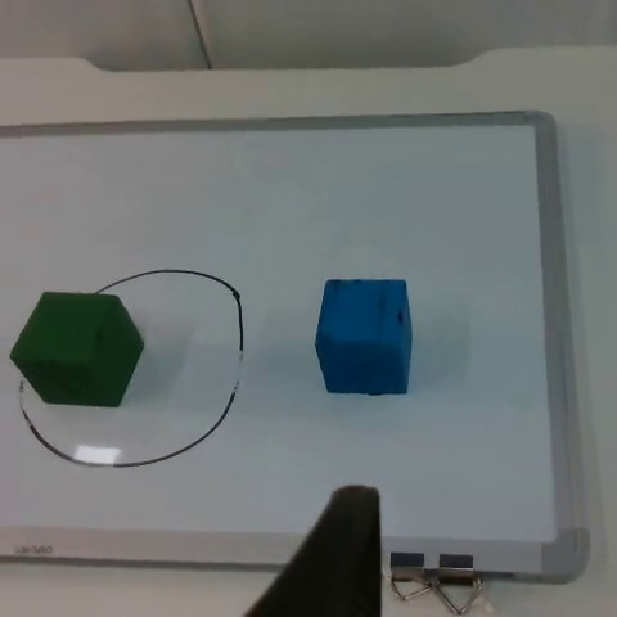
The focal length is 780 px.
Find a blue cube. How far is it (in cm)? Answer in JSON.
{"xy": [364, 328], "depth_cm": 44.1}
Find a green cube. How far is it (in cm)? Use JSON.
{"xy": [79, 347], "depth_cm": 45.0}
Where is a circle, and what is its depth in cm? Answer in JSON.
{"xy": [187, 311], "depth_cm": 53.1}
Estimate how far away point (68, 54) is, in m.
0.78
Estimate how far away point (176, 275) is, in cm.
55.4
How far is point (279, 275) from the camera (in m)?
0.55
